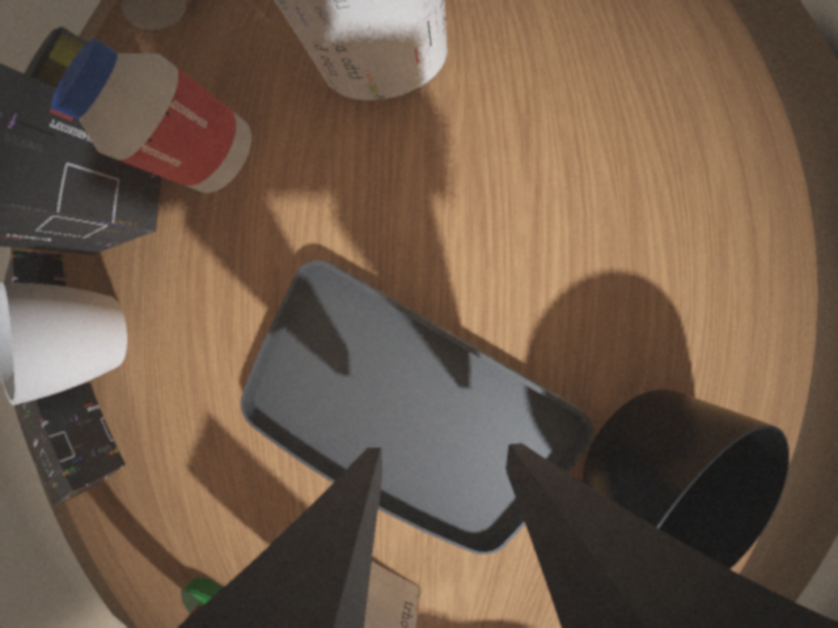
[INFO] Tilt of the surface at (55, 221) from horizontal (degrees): 90
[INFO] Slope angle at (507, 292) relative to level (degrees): 0
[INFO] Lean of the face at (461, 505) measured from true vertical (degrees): 90
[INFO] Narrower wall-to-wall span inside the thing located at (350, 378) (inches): 3.3
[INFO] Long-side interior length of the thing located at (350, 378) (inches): 5.6
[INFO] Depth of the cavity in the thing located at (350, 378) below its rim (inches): 0.4
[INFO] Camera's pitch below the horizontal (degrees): 84
